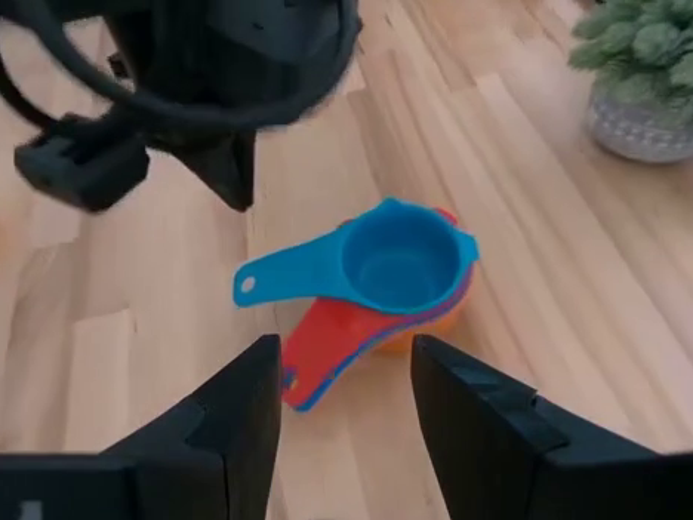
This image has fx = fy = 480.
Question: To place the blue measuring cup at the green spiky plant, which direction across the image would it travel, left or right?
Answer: Right

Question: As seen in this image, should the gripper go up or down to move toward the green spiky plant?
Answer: Up

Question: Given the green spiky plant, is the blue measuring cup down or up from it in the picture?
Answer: Down

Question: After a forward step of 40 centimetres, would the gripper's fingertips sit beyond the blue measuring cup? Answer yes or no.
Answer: Yes

